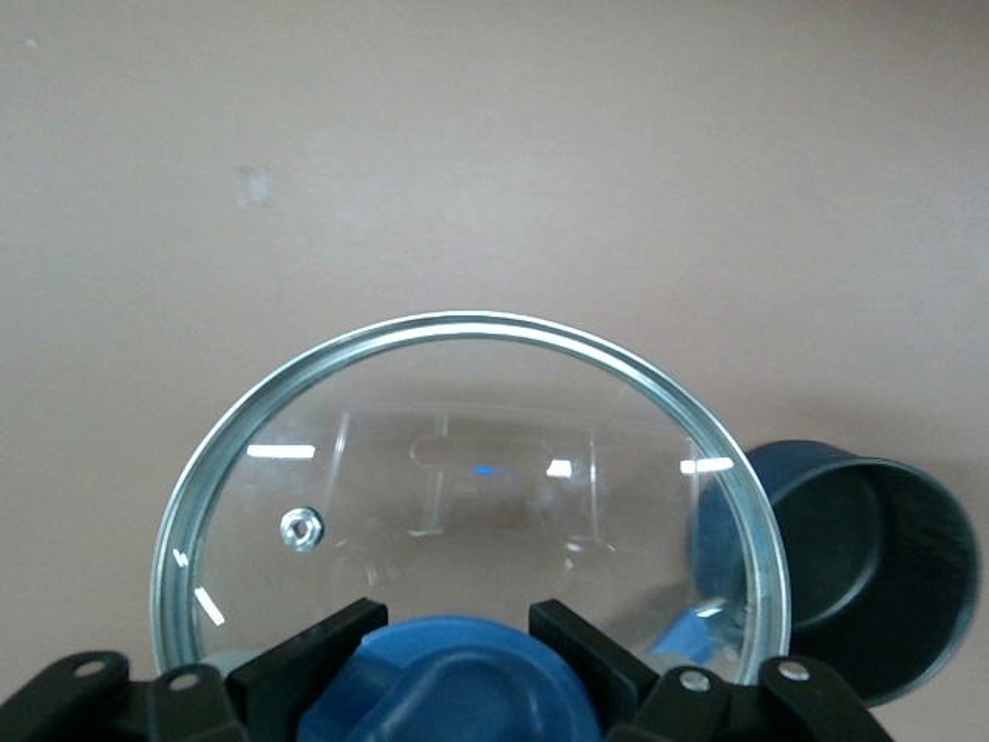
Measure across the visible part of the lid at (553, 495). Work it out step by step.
Actual size ≈ 17.4 cm
Edge pixels: (177, 487), (765, 500)
Apparent size = sqrt((765 - 177)^2 + (500 - 487)^2) = 588 px
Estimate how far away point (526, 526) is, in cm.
47.9
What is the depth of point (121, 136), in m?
0.392
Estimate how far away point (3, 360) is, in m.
0.404
